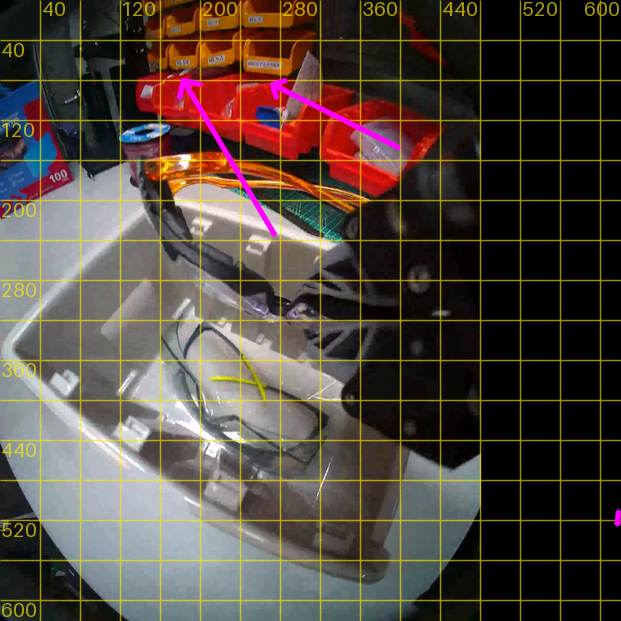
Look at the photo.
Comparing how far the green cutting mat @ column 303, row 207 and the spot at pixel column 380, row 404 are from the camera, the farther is the green cutting mat @ column 303, row 207.
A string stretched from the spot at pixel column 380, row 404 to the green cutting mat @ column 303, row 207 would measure 36.3 centimeters.
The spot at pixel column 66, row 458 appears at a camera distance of 18.2 centimeters.
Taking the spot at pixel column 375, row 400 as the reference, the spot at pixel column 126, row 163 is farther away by 40.7 centimeters.
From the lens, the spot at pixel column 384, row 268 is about 6.3 centimeters away.
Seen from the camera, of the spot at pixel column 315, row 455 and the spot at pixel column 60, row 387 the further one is the spot at pixel column 315, row 455.
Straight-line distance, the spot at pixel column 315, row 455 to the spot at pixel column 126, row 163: 62.0 centimeters.
